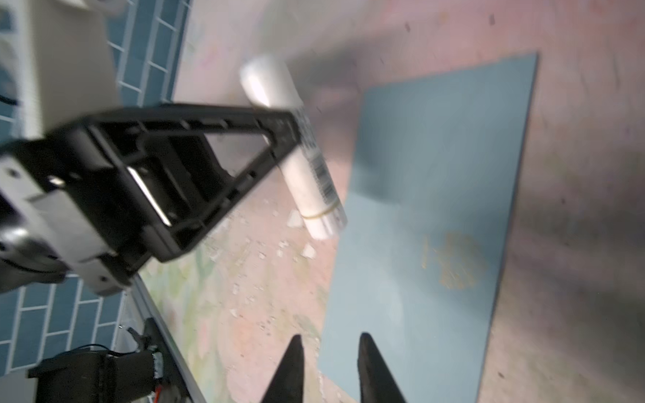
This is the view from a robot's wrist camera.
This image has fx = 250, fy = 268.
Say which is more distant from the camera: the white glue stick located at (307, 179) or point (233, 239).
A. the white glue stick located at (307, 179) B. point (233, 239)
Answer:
B
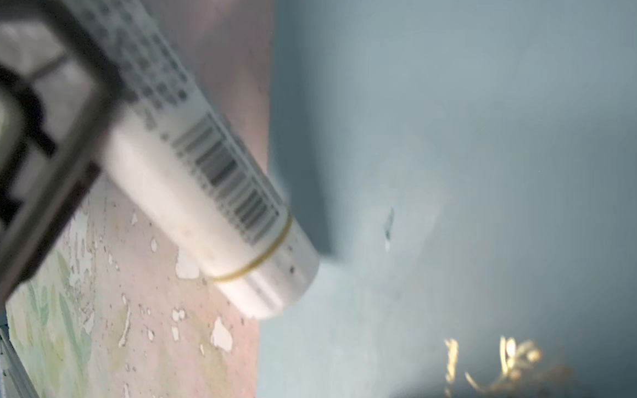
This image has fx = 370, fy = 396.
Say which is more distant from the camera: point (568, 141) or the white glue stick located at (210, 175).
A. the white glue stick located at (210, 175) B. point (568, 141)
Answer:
A
